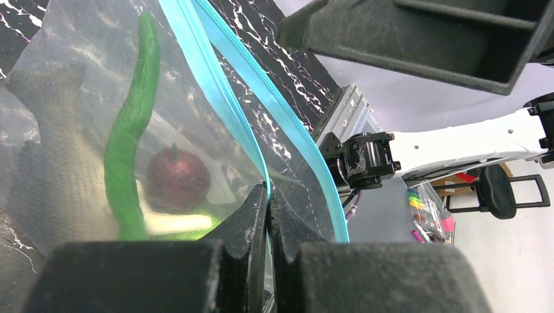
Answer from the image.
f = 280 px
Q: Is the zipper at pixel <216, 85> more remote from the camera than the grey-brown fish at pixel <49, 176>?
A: no
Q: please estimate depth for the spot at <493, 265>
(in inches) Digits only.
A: 84.2
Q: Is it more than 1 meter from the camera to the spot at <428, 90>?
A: no
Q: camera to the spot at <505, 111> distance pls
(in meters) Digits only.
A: 0.598
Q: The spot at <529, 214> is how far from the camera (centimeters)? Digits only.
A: 211.2
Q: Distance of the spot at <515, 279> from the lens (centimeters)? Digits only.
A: 202.2
